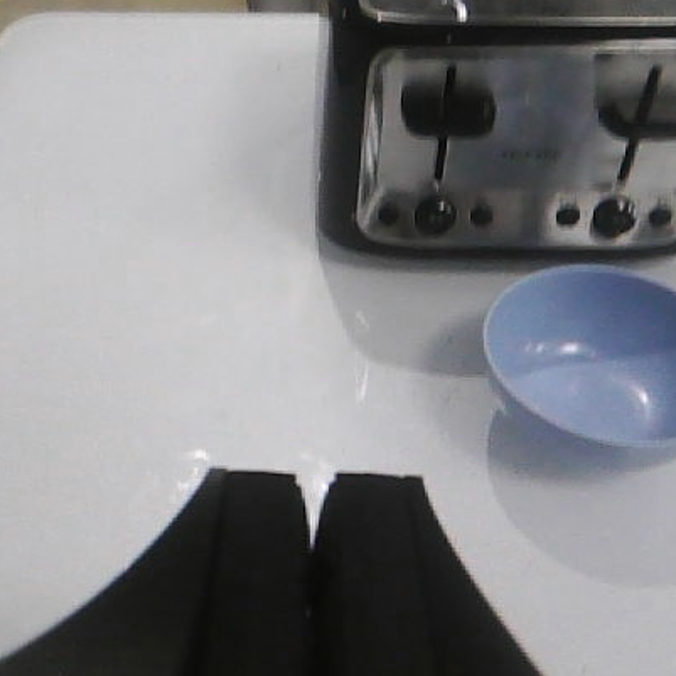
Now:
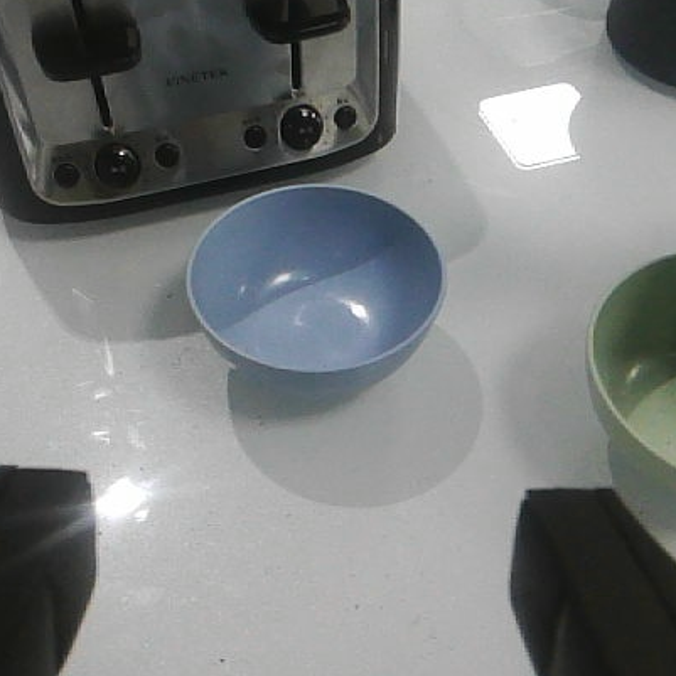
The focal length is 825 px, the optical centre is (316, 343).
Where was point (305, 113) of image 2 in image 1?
[622, 205]
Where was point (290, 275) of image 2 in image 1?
[579, 348]
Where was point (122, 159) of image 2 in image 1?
[441, 211]
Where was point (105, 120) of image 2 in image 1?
[437, 176]
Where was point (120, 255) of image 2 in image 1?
[413, 294]
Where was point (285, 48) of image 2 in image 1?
[622, 144]
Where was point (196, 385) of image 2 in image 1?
[461, 424]
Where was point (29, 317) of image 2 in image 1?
[325, 328]
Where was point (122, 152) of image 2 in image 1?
[443, 205]
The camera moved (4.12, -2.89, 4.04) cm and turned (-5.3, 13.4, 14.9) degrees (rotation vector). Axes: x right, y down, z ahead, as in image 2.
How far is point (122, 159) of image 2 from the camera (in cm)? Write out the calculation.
Match in image 1: (441, 211)
Lens distortion: small
With the camera's turn undone = (441, 211) rotated by (5.3, -13.4, -14.9) degrees = (201, 129)
Parallax in x = 201 − 122 = 79 px
Pixels from centre = 201 − 316 = -115 px
Depth = (focal length × move right − pixels from centre × move ahead) ÷ parallax = (825 × 4.12 − (-115) × 4.04) ÷ 79 = (3399 − (-464.6)) ÷ 79 = 3863.6 ÷ 79 = 48.9 cm
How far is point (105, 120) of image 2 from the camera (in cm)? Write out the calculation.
Match in image 1: (437, 176)
Lens distortion: small
With the camera's turn undone = (437, 176) rotated by (5.3, -13.4, -14.9) degrees = (187, 94)
Parallax in x = 187 − 105 = 82 px
Pixels from centre = 187 − 316 = -129 px
Depth = (focal length × move right − pixels from centre × move ahead) ÷ parallax = (825 × 4.12 − (-129) × 4.04) ÷ 82 = (3399 − (-521.16)) ÷ 82 = 3920.16 ÷ 82 = 47.8 cm
